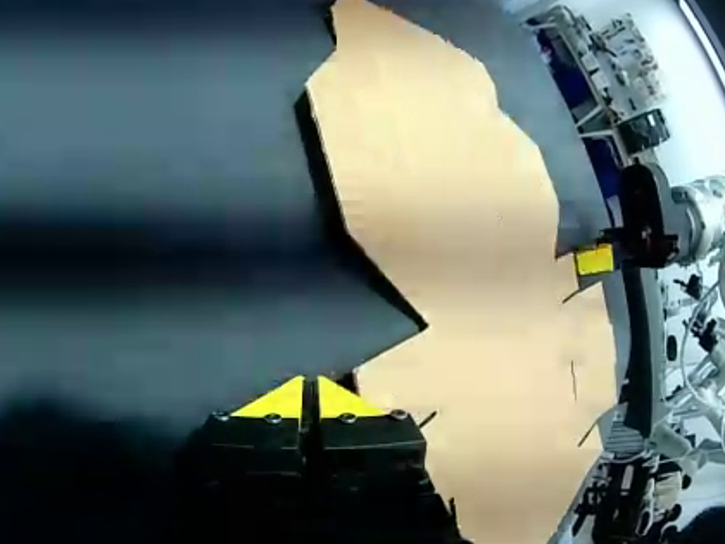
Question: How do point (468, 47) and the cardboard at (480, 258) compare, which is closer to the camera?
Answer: the cardboard at (480, 258)

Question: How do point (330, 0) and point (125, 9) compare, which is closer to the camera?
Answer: point (125, 9)

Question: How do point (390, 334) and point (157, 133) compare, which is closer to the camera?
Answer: point (157, 133)

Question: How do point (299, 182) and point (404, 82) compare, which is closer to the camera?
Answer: point (299, 182)

